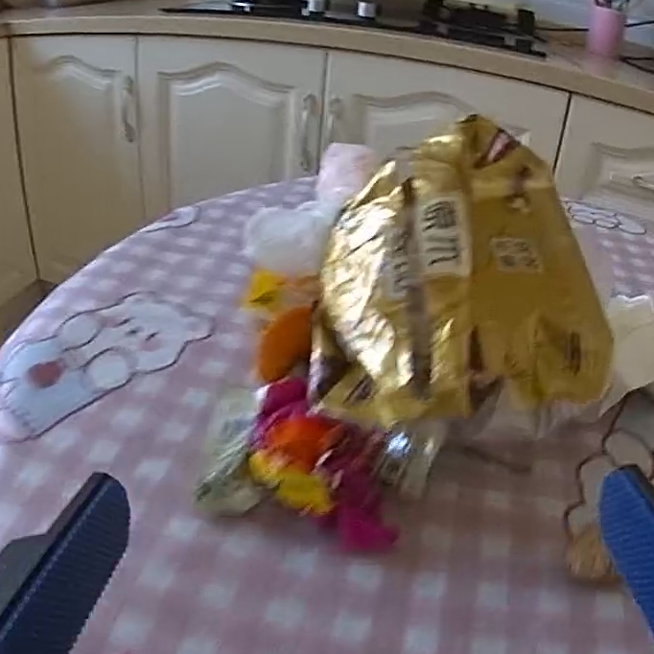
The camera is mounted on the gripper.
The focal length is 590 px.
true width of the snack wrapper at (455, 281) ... 11.3 centimeters
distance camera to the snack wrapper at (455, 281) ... 20.3 centimeters
